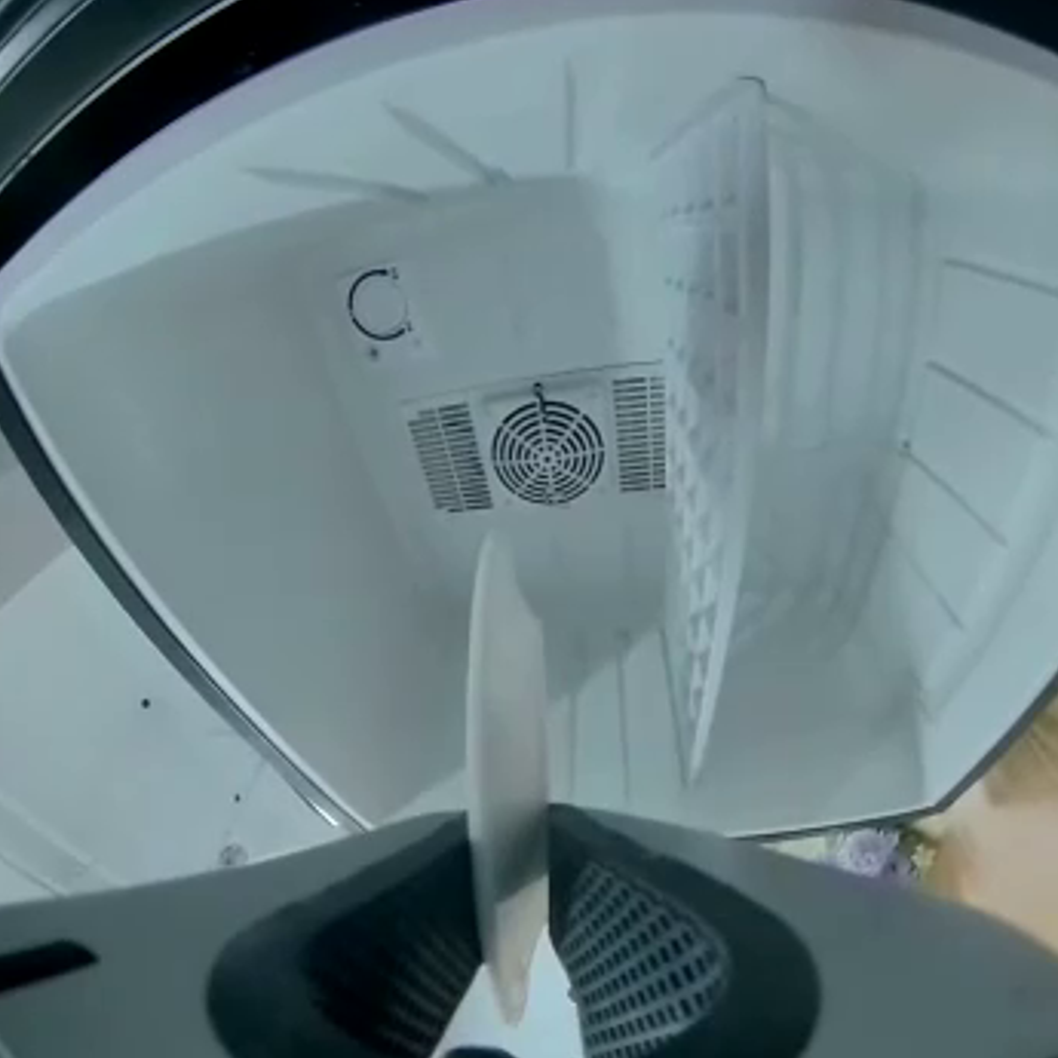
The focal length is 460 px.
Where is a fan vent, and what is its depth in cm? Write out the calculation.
Pixel: (550, 449)
Edge pixels: (509, 491), (585, 415)
Size in the image = √((585 − 509)² + (491 − 415)²) = 107 px
Actual size ≈ 7.8 cm
Distance = focal length × actual size / size in the image = 460 × 7.8 / 107 = 33.5 cm
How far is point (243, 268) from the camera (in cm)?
18.5
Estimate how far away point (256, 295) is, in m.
0.209
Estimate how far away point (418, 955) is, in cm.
7.2
